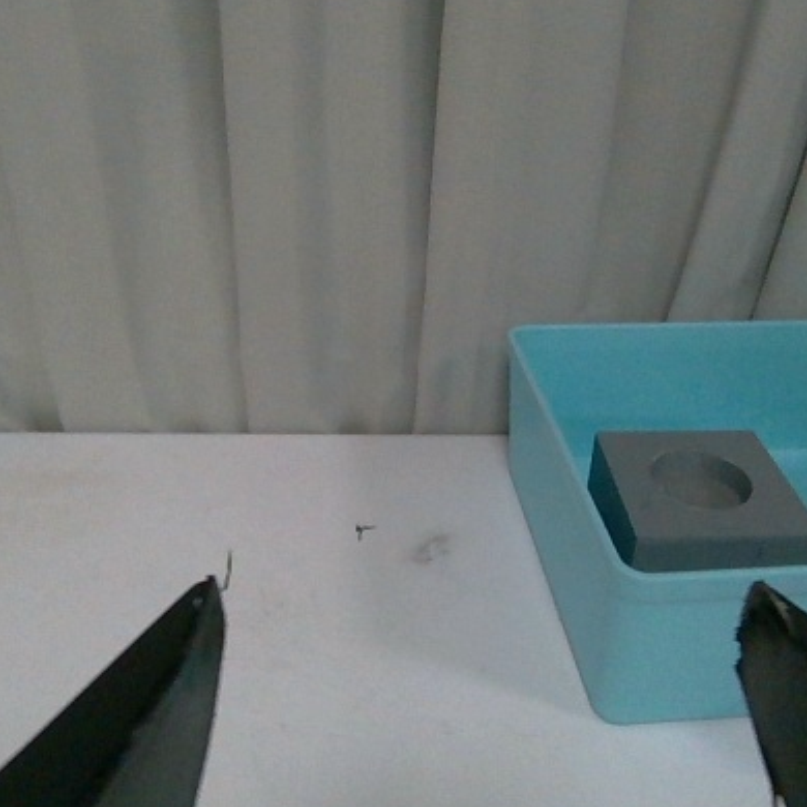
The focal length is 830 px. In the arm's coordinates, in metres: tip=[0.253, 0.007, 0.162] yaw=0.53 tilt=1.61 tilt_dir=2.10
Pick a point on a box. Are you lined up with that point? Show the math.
Box: pixel (659, 632)
Going straight down, the gripper lands: below the picture
Error right in the picture: about 0.113 m
Error up in the picture: about 0.185 m
Picture right, in the arm's axes = (cos(yaw), sin(yaw)) = (cos(0.53), sin(0.53)) = (0.863, 0.506)
Picture up, in the arm's axes = (-sin(yaw), cos(yaw)) = (-0.506, 0.863)
Move = error right * picture right + error up * picture up = 0.113 * (0.863, 0.506) + 0.185 * (-0.506, 0.863) = (0.004, 0.217) m
Target = tip + move = (0.253, 0.007) + (0.004, 0.217) = (0.257, 0.224) m
Length of the move = sqrt(0.004^2 + 0.217^2) = 0.217 m
Lined up (within 0.02 m)? 0.217 >= 0.02, so no
